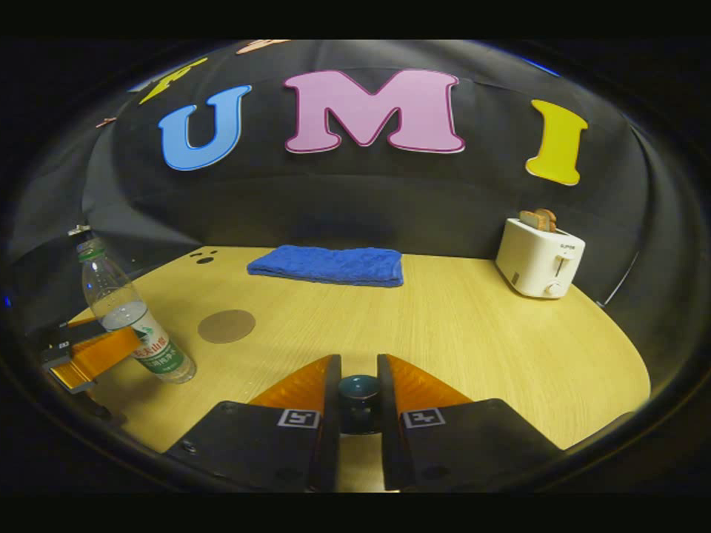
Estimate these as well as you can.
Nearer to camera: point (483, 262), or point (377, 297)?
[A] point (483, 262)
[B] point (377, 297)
B
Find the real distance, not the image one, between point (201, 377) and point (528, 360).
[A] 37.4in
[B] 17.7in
B
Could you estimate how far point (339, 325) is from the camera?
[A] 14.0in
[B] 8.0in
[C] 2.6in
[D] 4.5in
A
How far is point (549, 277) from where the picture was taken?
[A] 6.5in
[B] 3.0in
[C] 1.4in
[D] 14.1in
D
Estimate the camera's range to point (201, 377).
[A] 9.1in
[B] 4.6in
A
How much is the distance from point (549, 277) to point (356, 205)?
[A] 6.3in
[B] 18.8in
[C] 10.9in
B
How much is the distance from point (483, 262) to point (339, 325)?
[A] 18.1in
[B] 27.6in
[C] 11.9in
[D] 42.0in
A
